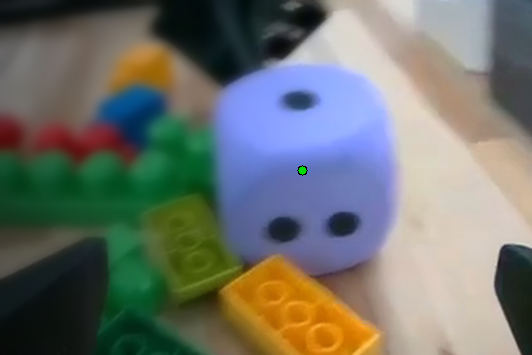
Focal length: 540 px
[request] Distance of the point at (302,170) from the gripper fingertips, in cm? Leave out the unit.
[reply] 12.5
